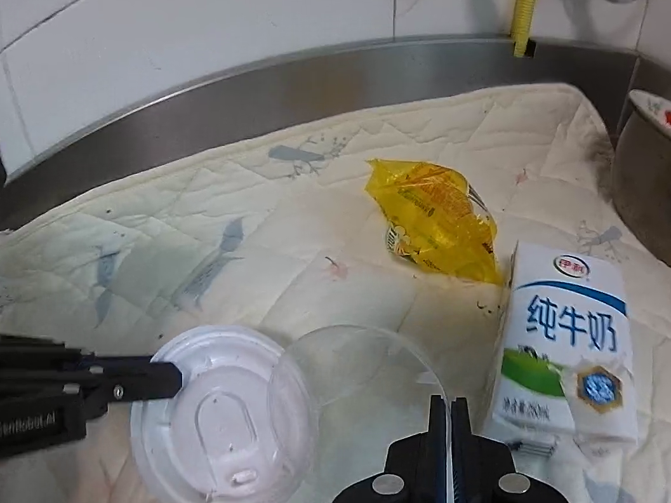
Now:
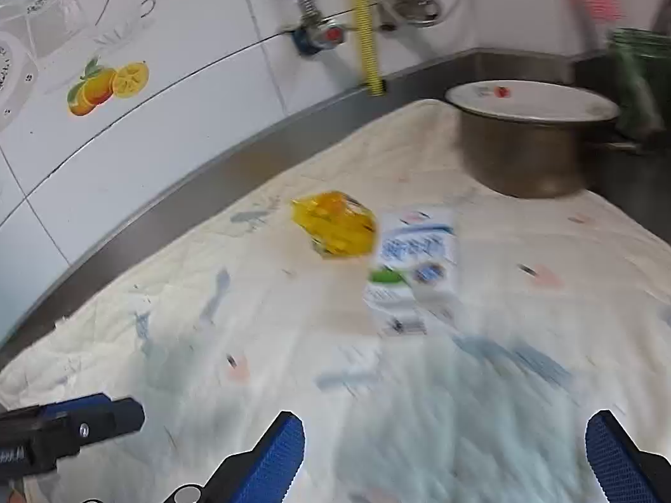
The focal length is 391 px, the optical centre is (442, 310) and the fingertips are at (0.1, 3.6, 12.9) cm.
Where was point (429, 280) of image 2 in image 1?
[599, 400]
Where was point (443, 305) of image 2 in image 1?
[604, 445]
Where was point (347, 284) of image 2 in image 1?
[432, 327]
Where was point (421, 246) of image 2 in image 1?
[584, 323]
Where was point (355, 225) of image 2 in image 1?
[465, 233]
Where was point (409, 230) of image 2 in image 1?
[565, 287]
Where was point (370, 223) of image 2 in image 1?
[490, 239]
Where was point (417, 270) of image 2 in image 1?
[582, 375]
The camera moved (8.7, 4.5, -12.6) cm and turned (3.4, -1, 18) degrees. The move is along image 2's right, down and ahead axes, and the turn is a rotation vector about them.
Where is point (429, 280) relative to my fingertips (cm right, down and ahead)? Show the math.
Match in image 1: (599, 400)
Lens distortion: large, but it mostly cancels out here
Without the rotation = (599, 400) rotated by (-3.4, 1, -18) degrees = (633, 370)
Shift in x = 633 - 429 = 204 px
Pixels from centre = 633 - 442 = 191 px
Depth = (focal length * move right - pixels from centre * move ahead) / shift = (391 * 8.7 - 191 * (-12.6)) / 204 = (3401.7 - (-2406.6)) / 204 = 5808.3 / 204 = 28.5 cm
Right of the camera = (x - centre x) * depth / focal length = (429 - 442) * 28.5 / 391 = -0.9 cm
Down from the camera = (y - centre y) * depth / focal length = (280 - 310) * 28.5 / 391 = -2.2 cm
Offset = (right, down, depth) - fingertips = (-0.9, -2.2, 28.5) - (0.1, 3.6, 12.9) = (-1.0, -5.8, 15.6) cm
Would closing now pinch that exact spot? no
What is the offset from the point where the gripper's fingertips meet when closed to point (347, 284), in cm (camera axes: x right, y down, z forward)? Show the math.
Match in image 1: (432, 327)
Lens distortion: small
Without the rotation = (432, 327) rotated by (-3.4, 1, -18) degrees = (448, 351)
Shift in x = 448 - 347 = 101 px
Pixels from centre = 448 - 442 = 6 px
Depth = (focal length * move right - pixels from centre * move ahead) / shift = (391 * 8.7 - 6 * (-12.6)) / 101 = (3401.7 - (-75.6)) / 101 = 3477.3 / 101 = 34.4 cm
Right of the camera = (x - centre x) * depth / focal length = (347 - 442) * 34.4 / 391 = -8.4 cm
Down from the camera = (y - centre y) * depth / focal length = (284 - 310) * 34.4 / 391 = -2.3 cm
Offset = (right, down, depth) - fingertips = (-8.4, -2.3, 34.4) - (0.1, 3.6, 12.9) = (-8.5, -5.9, 21.5) cm
Would closing now pinch that exact spot? no
